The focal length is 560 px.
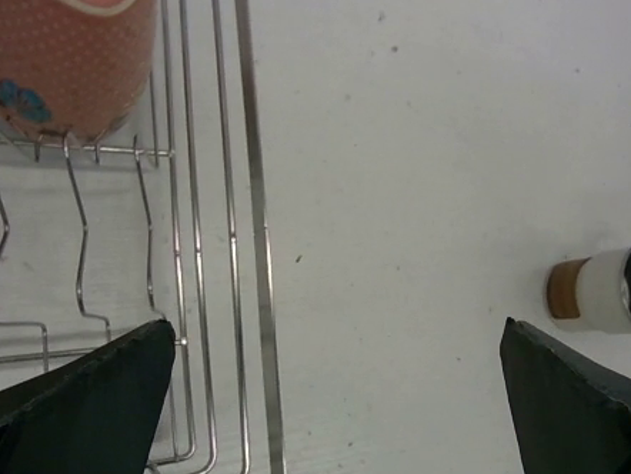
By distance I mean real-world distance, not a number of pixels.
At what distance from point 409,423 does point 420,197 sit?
0.177m

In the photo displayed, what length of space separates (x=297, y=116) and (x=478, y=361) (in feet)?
0.798

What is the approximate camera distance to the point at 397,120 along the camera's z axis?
451 mm

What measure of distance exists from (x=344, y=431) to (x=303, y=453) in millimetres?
34

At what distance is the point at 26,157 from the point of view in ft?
1.054

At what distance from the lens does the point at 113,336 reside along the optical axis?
1.055ft

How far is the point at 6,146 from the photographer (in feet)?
1.044

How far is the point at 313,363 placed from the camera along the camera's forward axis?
1.239 ft

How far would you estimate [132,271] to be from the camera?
33.5 centimetres

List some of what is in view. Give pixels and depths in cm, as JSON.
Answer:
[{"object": "dotted salmon-pink mug", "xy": [59, 23], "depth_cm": 22.1}]

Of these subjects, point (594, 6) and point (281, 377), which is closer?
point (281, 377)

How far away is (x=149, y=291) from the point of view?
33.5cm

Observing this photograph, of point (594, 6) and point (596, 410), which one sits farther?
point (594, 6)

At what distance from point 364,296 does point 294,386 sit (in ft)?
0.276

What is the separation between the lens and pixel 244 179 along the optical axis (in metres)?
0.379

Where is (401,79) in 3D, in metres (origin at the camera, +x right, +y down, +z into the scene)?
(0.072, -0.129, 0.462)

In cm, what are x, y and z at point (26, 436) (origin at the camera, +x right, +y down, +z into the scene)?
(-4.4, 3.0, 8.6)

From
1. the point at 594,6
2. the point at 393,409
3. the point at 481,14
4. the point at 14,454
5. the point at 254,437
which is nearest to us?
the point at 14,454
